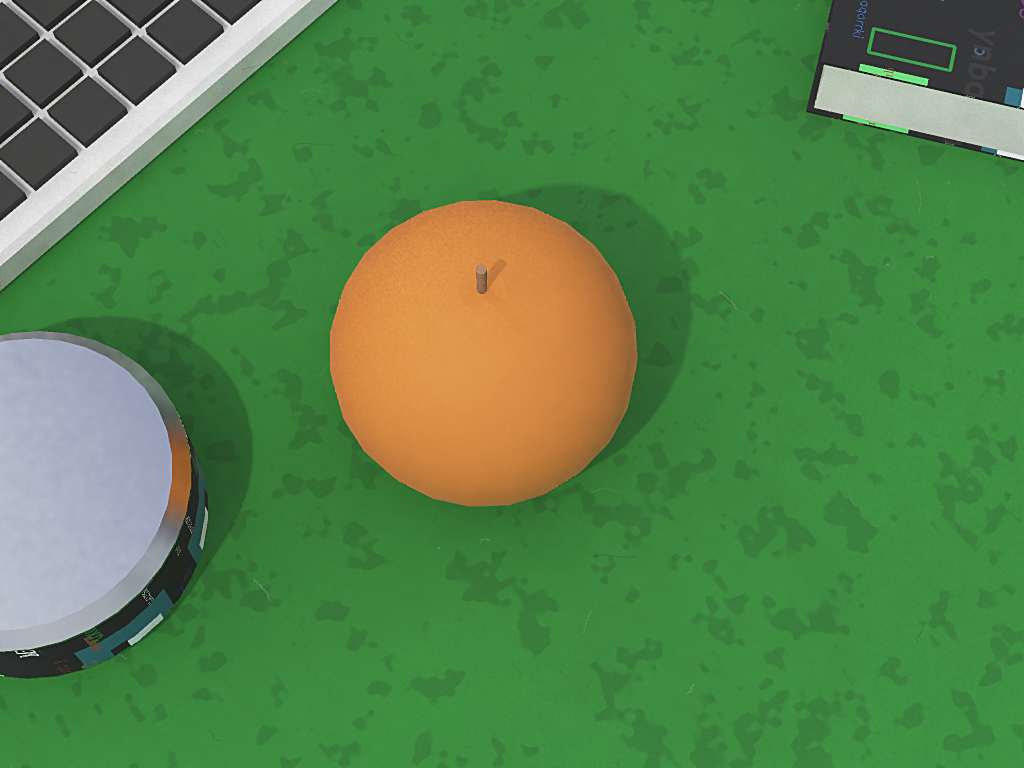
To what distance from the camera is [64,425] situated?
42.7cm

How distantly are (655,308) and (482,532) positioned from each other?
82mm

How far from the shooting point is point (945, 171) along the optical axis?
49.8 centimetres

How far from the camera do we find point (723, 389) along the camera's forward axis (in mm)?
470

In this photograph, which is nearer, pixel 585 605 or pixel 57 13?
pixel 585 605

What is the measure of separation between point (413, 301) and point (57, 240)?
13.6 cm

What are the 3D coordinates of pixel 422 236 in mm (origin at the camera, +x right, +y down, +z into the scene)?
(-22, -36, 414)

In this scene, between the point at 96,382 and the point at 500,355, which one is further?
the point at 96,382

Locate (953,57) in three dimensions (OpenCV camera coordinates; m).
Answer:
(0.125, -0.093, 0.483)

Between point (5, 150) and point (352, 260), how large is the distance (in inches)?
4.02

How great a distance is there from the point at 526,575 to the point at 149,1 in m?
0.204

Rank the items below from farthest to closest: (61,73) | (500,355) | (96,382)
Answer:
(61,73) → (96,382) → (500,355)

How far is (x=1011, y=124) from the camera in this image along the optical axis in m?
0.488

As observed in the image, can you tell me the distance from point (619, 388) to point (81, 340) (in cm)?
14.0

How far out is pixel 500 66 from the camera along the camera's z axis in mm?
513

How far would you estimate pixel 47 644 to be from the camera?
409mm

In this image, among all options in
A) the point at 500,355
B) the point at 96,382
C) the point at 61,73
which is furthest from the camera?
the point at 61,73

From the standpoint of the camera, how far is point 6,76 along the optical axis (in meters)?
0.491

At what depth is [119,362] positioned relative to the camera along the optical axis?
435 mm

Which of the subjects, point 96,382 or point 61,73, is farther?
point 61,73

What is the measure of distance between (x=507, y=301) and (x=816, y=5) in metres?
0.181

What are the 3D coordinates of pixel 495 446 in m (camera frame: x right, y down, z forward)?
(-0.004, 0.015, 0.404)

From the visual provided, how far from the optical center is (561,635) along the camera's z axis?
442 mm
